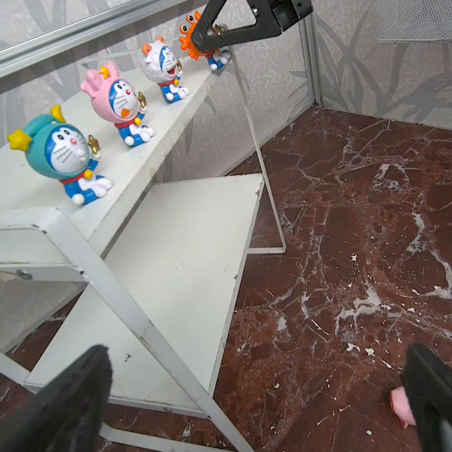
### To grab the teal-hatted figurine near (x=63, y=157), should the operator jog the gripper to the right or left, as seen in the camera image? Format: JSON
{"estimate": "left"}

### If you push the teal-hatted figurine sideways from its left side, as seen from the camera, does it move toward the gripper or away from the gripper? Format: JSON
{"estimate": "toward the gripper"}

